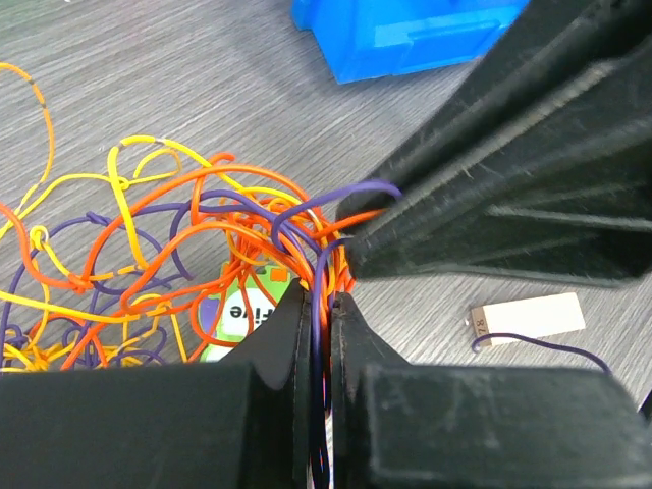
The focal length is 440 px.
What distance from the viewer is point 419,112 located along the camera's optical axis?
0.317m

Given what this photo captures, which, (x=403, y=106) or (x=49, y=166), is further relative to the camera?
(x=403, y=106)

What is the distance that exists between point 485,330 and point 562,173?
0.190 m

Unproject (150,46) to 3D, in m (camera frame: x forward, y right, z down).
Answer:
(0.273, -0.109, -0.123)

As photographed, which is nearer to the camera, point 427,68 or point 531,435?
point 531,435

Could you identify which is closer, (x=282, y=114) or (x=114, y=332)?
(x=114, y=332)

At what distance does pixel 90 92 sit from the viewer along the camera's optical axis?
0.254m

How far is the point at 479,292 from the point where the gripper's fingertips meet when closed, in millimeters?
171

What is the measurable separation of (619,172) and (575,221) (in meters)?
0.015

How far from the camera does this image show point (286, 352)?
0.089 meters

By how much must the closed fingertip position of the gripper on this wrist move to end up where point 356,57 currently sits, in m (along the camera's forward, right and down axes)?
(0.107, 0.018, -0.128)

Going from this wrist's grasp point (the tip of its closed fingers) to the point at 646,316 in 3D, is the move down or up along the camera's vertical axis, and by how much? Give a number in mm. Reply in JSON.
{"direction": "down", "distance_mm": 35}

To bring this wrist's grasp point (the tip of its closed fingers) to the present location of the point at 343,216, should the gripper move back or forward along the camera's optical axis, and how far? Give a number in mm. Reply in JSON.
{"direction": "back", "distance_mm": 28}

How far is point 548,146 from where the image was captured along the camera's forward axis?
8.7 centimetres

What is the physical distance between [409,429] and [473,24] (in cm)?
30.4

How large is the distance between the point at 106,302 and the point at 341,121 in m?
0.180

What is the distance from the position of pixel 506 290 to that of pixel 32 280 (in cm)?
27.7

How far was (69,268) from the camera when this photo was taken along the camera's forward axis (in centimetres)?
22.5

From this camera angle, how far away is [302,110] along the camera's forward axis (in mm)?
290

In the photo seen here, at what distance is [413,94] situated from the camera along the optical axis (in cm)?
32.0

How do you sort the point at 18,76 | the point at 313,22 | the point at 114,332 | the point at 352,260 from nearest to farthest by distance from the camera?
the point at 352,260 < the point at 114,332 < the point at 18,76 < the point at 313,22

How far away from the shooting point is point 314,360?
100 mm

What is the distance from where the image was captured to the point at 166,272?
0.777 ft

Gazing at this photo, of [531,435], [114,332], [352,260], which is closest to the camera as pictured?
[531,435]

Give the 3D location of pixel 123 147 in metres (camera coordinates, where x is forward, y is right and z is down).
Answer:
(0.251, -0.115, -0.055)

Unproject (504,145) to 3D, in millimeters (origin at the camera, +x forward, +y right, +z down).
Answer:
(94, 38, -21)

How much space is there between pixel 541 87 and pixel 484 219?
0.033 m
